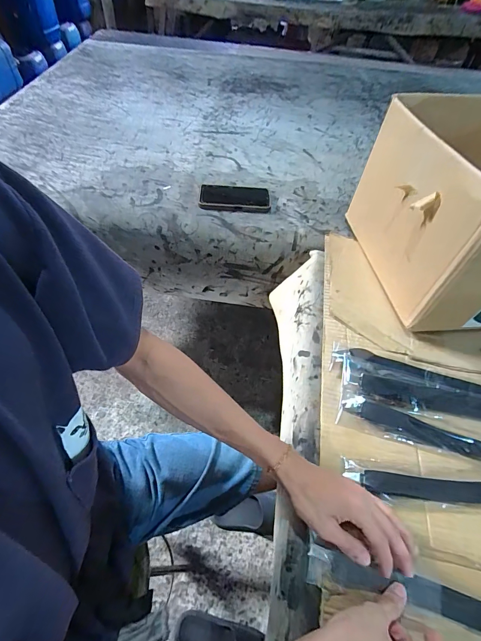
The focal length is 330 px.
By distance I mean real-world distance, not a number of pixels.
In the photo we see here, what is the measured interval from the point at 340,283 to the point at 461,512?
1.235ft

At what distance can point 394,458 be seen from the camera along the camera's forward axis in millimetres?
461

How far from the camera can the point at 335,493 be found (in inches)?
15.33

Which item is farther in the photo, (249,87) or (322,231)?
(249,87)

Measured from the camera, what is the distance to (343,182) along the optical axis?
870 mm

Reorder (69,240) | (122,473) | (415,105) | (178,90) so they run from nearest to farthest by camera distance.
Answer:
(69,240)
(122,473)
(415,105)
(178,90)

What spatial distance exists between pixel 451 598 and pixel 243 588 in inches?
32.38

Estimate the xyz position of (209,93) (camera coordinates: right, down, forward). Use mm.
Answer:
(-106, -755, 1104)

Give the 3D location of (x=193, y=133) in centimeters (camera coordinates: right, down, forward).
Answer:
(-13.7, -53.6, 94.8)

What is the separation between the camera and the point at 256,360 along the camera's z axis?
144.1cm

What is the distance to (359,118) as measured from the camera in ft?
3.681

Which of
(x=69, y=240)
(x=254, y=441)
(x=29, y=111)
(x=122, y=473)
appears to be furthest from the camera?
(x=29, y=111)

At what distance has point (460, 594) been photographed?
0.369 m

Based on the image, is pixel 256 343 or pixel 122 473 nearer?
pixel 122 473

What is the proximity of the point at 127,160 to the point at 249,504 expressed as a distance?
1.089 metres

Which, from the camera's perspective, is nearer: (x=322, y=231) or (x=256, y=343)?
(x=322, y=231)

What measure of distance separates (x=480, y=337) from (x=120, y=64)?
1432 millimetres

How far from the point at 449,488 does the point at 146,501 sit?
0.421m

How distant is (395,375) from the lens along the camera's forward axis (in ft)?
1.701

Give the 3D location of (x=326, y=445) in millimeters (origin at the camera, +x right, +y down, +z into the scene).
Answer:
(117, 174, 463)

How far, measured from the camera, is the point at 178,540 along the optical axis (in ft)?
3.377

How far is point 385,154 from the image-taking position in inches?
25.55

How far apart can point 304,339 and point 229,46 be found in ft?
4.653
